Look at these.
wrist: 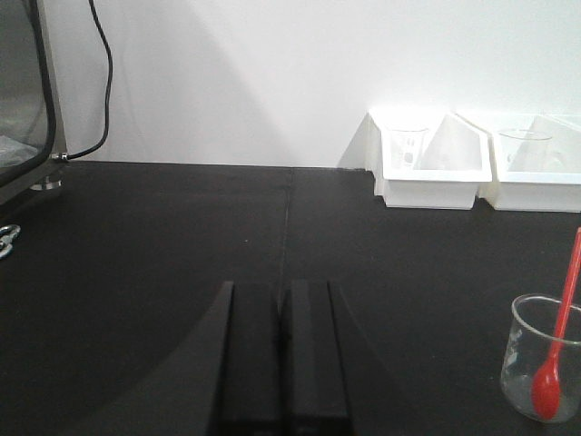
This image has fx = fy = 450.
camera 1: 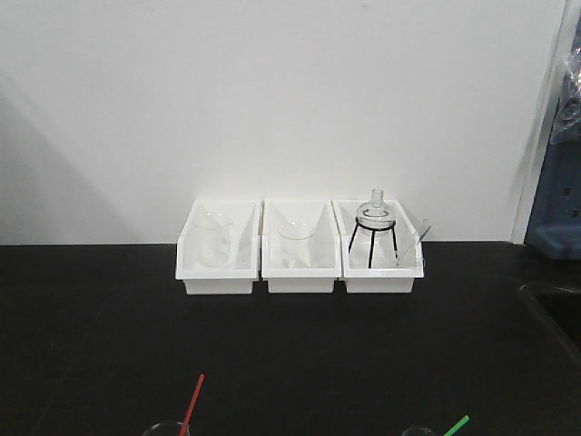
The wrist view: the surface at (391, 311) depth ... 0.440 metres.
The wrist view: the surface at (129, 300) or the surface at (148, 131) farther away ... The surface at (148, 131).
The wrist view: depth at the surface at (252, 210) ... 0.672 metres.
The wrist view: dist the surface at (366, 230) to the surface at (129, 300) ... 0.318 metres.
